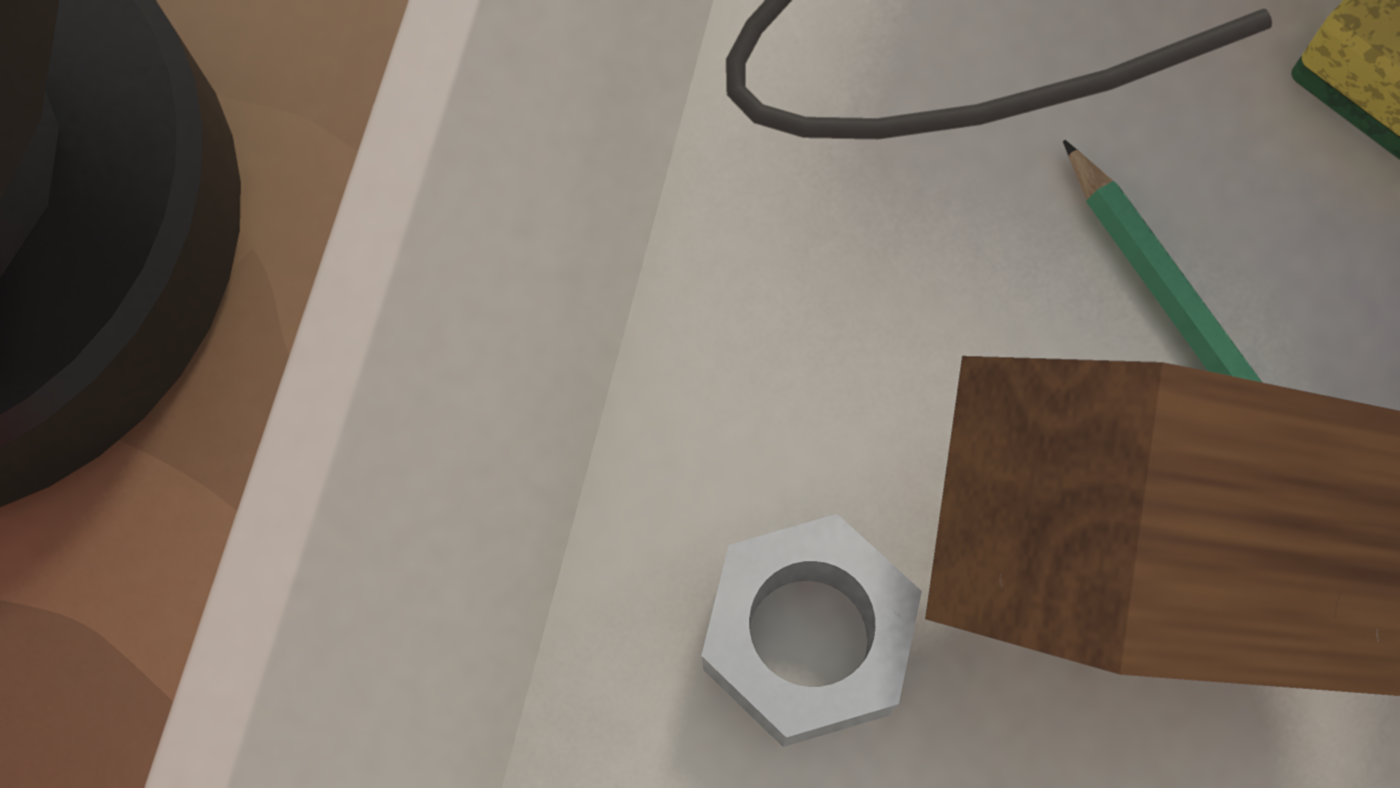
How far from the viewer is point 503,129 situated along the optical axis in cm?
19.9

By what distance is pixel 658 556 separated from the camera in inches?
12.82

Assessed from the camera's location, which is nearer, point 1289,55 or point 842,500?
point 842,500

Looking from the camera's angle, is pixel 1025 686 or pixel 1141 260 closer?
pixel 1025 686

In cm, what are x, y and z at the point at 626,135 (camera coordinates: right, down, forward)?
(-1.4, -4.8, 29.0)

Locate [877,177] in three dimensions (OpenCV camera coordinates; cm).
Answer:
(4.0, -4.9, 35.1)

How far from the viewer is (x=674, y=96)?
0.339 m

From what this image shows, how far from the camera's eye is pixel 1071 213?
0.348 metres

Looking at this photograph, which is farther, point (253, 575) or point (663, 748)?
point (663, 748)

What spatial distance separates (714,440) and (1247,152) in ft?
0.451

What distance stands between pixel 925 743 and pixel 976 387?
79 mm

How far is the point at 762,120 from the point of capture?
242 millimetres

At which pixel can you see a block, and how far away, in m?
[1172, 524], 0.242 m

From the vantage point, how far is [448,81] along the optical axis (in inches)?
6.80

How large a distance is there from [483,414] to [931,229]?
154 mm

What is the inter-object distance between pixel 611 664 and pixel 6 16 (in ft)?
0.539

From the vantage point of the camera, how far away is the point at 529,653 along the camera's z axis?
309mm

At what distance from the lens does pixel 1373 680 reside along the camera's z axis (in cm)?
26.5
